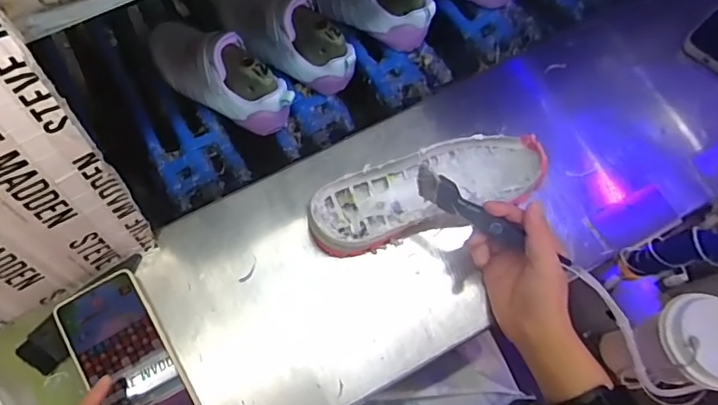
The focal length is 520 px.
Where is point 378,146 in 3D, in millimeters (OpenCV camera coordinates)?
(19, -63, 582)

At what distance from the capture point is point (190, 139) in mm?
599

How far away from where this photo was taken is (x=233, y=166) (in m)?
0.59

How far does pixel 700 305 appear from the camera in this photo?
0.56 metres

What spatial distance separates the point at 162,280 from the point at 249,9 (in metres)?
0.34

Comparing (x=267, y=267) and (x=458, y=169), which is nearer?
(x=267, y=267)

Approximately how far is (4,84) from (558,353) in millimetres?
466

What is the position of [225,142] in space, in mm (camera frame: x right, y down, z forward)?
(-163, -73, 605)

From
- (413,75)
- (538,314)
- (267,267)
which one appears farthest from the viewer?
(413,75)

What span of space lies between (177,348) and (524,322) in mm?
315

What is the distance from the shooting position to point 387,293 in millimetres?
518

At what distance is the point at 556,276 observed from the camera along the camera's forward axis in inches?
18.34

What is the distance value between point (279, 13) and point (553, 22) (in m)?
0.41

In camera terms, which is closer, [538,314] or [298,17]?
[538,314]

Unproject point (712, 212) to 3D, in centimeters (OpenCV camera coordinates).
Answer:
(36.8, 1.0, 60.0)

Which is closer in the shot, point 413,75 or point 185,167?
point 185,167

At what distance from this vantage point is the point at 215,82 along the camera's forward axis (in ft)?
1.84

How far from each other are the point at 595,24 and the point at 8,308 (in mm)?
769

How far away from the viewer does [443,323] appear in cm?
51.2

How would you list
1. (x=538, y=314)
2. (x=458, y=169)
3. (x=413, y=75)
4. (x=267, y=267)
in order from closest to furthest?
(x=538, y=314), (x=267, y=267), (x=458, y=169), (x=413, y=75)

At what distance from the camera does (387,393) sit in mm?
599

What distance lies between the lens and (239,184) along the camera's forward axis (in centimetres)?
59.0

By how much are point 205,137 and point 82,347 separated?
271 millimetres
